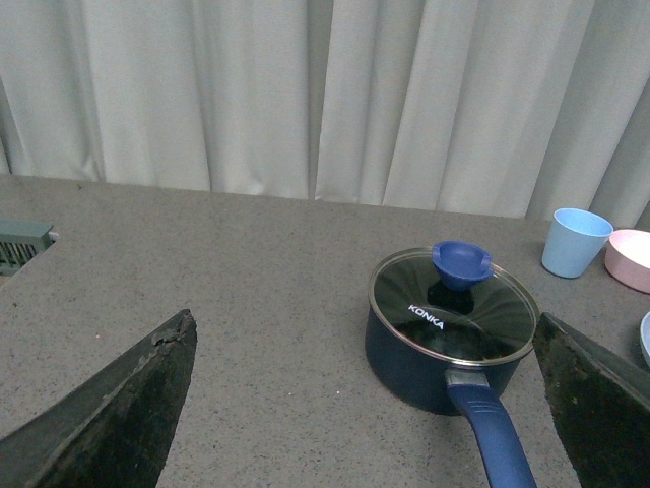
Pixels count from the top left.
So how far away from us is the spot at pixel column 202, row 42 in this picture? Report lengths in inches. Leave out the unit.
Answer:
24.5
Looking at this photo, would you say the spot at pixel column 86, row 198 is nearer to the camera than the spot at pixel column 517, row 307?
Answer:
No.
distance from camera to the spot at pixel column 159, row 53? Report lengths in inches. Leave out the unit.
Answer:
24.4
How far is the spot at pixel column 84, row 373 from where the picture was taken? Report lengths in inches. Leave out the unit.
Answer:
15.8
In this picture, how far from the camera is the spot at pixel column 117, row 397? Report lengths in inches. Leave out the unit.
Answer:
2.7
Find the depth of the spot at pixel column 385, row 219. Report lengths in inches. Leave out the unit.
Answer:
27.8
